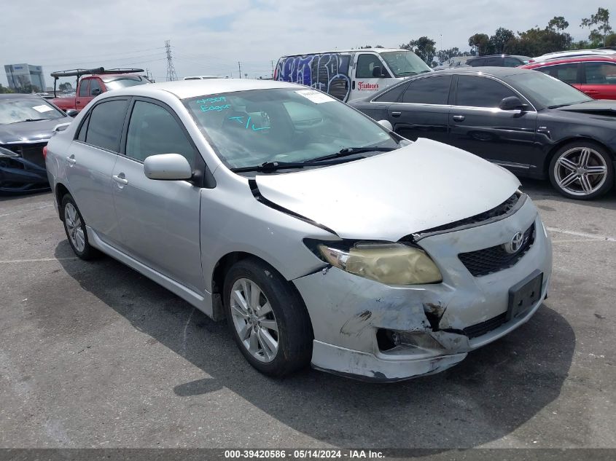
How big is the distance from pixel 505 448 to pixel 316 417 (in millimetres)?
911

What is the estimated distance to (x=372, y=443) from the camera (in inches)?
103

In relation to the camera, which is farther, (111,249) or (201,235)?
(111,249)

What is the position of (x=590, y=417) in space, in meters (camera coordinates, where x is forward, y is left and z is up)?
(2.67, -1.36, -0.90)

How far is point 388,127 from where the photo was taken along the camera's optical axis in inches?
179

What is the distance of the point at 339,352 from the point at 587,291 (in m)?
2.25

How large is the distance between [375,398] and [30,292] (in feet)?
10.8

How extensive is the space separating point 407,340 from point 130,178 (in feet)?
7.79

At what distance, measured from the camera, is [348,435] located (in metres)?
2.69

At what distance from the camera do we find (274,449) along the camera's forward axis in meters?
2.63

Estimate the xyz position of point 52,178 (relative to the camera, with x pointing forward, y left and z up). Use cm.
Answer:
(541, 249, 51)

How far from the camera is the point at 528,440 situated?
8.36 feet

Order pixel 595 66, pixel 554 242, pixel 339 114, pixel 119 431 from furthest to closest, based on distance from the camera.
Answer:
1. pixel 595 66
2. pixel 554 242
3. pixel 339 114
4. pixel 119 431

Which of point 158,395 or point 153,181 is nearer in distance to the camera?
point 158,395

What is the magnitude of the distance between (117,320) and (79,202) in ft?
4.44

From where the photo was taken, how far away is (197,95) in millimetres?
3916

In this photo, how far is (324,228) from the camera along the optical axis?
9.05 feet

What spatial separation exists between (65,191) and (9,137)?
4105 millimetres

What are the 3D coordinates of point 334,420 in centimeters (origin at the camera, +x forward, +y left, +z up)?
(281, -14, -96)

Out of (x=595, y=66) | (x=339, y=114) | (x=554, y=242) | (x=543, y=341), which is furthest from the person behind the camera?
(x=595, y=66)

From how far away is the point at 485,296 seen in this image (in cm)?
275

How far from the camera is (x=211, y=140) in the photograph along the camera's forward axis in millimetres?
3525

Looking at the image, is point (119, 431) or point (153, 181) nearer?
point (119, 431)
